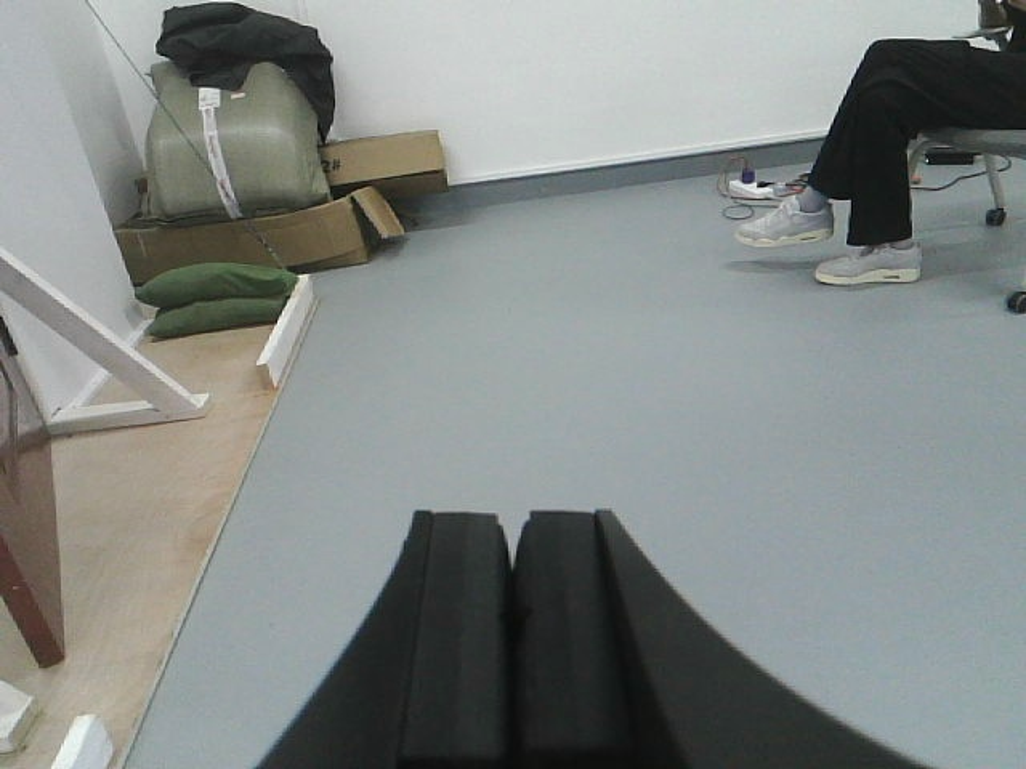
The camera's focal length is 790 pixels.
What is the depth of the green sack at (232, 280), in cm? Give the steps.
True size ≈ 47.5 cm
Endpoints: (136, 290), (294, 274)
Size in the image = √((294 - 136)² + (290 - 274)²) = 159 px
Depth = focal length × true size / size in the image = 790 × 47.5 / 159 = 236.0 cm
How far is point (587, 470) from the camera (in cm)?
165.1
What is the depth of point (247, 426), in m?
1.952
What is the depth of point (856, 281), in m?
2.305
